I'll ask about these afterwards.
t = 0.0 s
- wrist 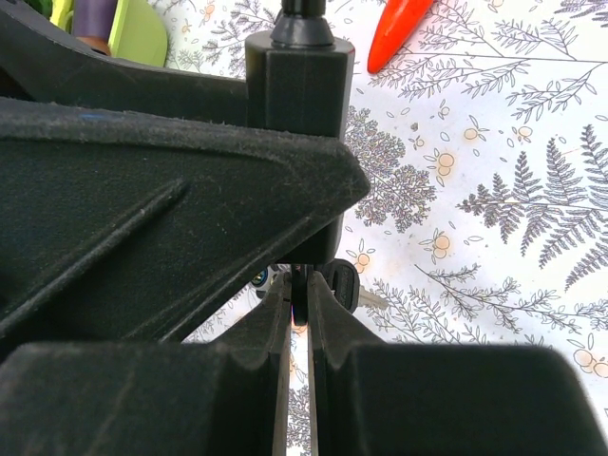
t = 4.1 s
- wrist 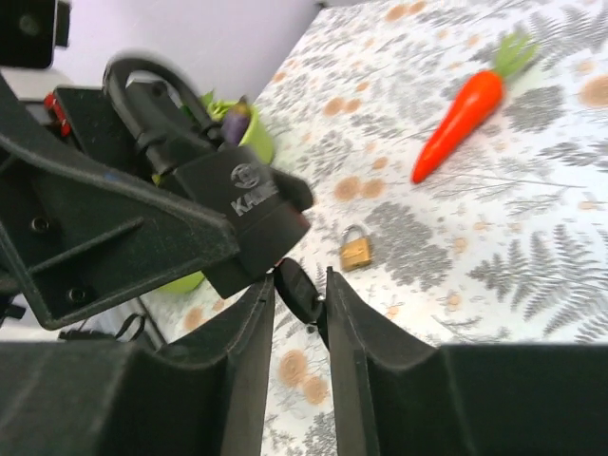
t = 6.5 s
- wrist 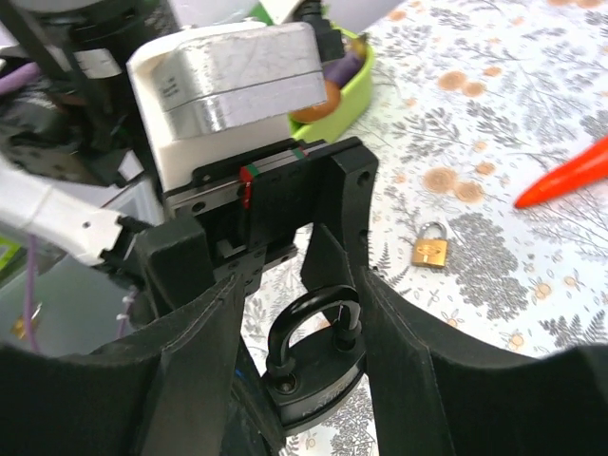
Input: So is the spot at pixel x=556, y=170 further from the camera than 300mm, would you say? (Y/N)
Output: Y
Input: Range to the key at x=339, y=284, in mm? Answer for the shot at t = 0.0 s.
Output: about 172mm
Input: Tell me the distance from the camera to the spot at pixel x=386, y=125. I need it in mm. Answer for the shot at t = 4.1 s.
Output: about 517mm
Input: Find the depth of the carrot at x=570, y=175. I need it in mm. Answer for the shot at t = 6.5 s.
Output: about 390mm
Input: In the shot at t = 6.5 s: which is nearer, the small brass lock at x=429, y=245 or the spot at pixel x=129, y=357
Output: the spot at pixel x=129, y=357
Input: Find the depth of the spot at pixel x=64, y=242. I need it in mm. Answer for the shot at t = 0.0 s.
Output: about 70mm
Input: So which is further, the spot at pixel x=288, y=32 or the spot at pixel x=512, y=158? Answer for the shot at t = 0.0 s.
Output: the spot at pixel x=512, y=158
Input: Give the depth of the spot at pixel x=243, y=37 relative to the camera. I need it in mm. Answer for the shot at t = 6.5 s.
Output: about 95mm
